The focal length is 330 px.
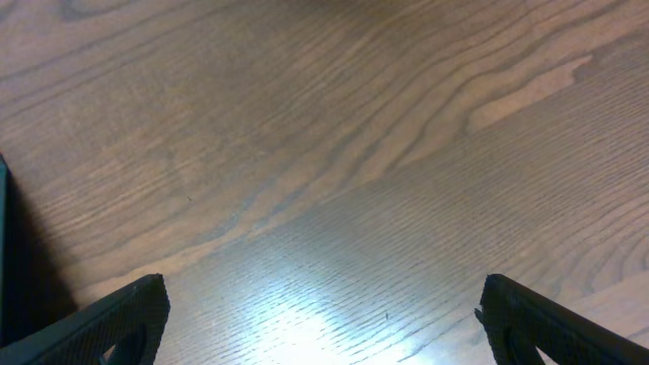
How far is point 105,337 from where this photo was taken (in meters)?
0.07

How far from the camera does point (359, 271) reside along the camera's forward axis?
302 mm

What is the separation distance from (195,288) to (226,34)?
0.24 m

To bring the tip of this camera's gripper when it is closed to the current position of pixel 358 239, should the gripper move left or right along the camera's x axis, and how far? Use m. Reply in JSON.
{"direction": "right", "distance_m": 0.034}

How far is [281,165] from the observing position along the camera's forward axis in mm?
299

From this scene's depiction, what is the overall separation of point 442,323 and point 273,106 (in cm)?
25.3

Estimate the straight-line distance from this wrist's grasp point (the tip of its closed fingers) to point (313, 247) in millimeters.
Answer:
210

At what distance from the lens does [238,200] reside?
11.91 inches

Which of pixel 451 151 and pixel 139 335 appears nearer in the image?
pixel 139 335

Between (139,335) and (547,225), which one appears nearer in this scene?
(139,335)

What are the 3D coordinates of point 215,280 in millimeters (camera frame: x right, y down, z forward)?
(-99, 93, 308)

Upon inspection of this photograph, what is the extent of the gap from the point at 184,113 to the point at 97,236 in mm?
144

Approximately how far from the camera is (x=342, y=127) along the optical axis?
29.5 centimetres

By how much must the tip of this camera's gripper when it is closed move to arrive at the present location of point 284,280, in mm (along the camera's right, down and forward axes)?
(-34, 58, 211)

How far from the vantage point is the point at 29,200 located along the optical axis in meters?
0.31

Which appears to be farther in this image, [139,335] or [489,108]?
[489,108]

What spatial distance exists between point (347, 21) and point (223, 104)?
5.23 inches

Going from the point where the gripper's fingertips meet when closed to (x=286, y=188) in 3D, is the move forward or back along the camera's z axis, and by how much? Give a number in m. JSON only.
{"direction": "forward", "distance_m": 0.206}

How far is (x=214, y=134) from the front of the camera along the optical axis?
300 mm

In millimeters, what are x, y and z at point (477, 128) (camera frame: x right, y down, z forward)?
(138, -47, 291)

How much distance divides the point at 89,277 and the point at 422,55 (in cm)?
37.2

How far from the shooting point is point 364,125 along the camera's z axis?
29.4 centimetres

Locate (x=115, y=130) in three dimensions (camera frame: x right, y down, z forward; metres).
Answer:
(-0.191, -0.047, 0.303)

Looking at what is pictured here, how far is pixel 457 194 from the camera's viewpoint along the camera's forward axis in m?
0.29

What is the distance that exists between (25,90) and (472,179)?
0.42 metres
